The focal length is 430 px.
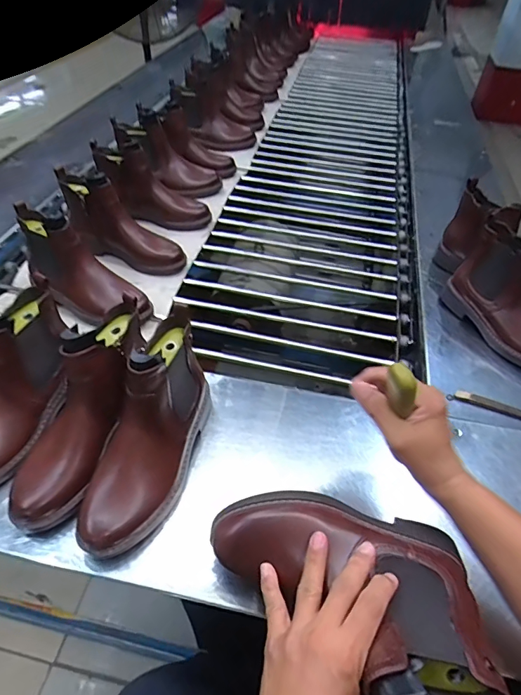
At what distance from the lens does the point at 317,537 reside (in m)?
0.395

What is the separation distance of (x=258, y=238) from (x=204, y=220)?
14.4cm

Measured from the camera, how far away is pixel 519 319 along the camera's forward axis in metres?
0.697

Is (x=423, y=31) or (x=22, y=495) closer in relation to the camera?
(x=22, y=495)

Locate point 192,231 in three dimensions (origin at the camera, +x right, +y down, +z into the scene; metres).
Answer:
(-0.152, -0.259, 0.951)

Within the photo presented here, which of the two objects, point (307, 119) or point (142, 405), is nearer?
point (142, 405)

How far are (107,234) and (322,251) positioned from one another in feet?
1.591

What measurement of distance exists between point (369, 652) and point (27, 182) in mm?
1189

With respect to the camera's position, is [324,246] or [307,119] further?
[307,119]

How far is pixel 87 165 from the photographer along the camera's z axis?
1082 millimetres

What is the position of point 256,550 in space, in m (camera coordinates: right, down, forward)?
(-0.004, 0.208, 0.438)

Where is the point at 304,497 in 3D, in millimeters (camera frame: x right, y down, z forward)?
(45, 153, 436)

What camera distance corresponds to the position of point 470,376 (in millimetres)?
688

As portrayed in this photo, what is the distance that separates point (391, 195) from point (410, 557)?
97.7 centimetres

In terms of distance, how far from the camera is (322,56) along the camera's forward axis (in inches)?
81.95

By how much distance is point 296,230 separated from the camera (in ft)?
3.529

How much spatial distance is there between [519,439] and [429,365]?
16.2 cm

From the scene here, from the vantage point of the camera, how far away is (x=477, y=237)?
71.8cm

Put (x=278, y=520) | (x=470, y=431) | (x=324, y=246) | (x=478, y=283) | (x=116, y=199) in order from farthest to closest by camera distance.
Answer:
(x=324, y=246)
(x=116, y=199)
(x=478, y=283)
(x=470, y=431)
(x=278, y=520)

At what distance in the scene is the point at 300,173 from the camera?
4.137 ft

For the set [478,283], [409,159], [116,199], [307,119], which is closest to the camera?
[478,283]

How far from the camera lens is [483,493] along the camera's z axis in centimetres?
40.3

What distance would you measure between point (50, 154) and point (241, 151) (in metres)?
0.517
